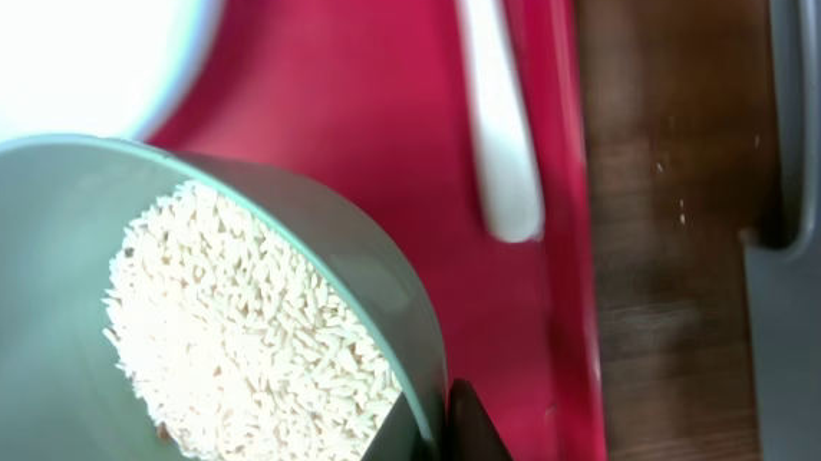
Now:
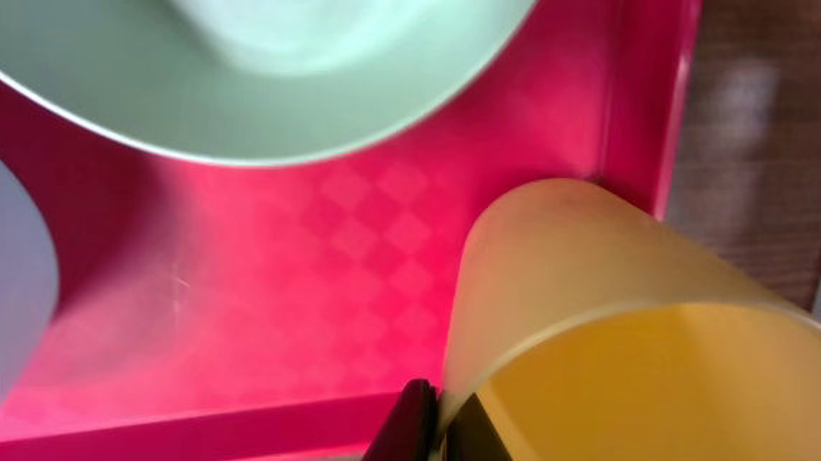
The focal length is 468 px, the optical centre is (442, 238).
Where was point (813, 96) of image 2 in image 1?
[710, 331]
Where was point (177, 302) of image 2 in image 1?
out of view
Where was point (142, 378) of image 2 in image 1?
out of view
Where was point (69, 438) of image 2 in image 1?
out of view
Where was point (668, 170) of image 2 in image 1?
[600, 407]
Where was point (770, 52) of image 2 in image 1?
[666, 308]
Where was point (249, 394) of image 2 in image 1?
out of view
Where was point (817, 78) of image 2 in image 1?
[708, 319]
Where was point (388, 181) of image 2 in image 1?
hidden
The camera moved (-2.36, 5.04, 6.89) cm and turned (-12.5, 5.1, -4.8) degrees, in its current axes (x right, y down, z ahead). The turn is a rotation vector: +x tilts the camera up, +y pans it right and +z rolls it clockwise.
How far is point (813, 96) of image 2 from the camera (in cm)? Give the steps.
Match in image 1: (710, 331)
Lens distortion: small
With the camera's turn undone = (710, 331) rotated by (12.5, -5.1, 4.8) degrees = (648, 245)
Shift in x = 648 - 813 = -165 px
Pixels from centre = 648 - 442 = 206 px
Depth = (focal length * move right - pixels from centre * move ahead) / shift = (468 * (-2.36) - 206 * 6.89) / (-165) = (-1104.48 - 1419.34) / (-165) = -2523.82 / (-165) = 15.3 cm
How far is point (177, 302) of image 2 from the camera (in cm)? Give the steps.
Match in image 1: out of view, so can't triangulate
Estimated depth ~ 15.3 cm
